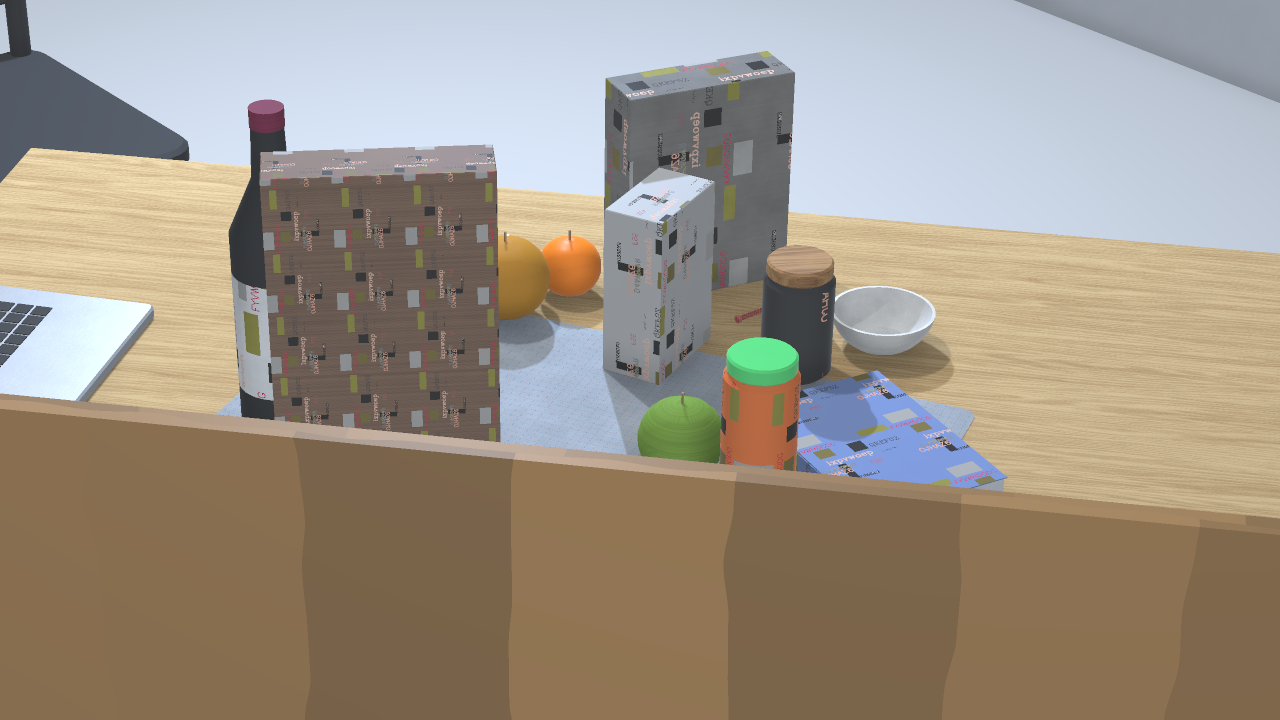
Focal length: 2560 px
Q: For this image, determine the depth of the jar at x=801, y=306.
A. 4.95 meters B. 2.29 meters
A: B
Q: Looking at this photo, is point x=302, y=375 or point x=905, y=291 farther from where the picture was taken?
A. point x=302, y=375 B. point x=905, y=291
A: B
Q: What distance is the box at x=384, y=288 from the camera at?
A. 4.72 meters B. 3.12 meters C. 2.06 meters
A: C
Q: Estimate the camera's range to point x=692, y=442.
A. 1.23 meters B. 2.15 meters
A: B
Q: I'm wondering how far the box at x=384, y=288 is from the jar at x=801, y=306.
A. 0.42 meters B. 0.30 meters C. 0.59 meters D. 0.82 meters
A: A
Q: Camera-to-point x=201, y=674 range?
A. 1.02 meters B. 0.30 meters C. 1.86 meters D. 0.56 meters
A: C
